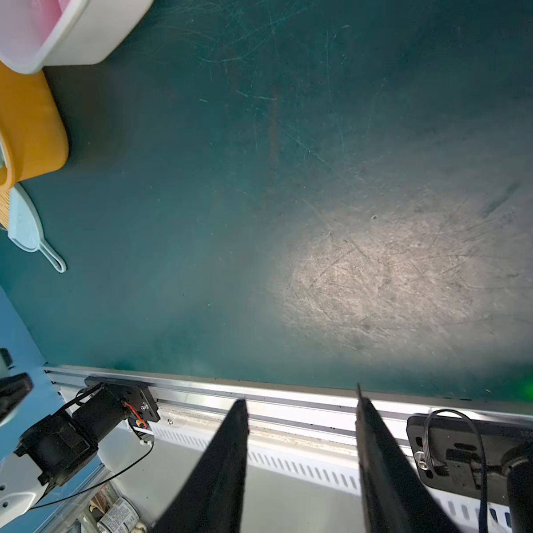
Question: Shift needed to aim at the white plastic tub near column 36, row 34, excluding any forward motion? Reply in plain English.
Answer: Approximately 0.210 meters left and 0.128 meters up.

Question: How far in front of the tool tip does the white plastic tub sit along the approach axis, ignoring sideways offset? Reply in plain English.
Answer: Around 0.223 meters forward.

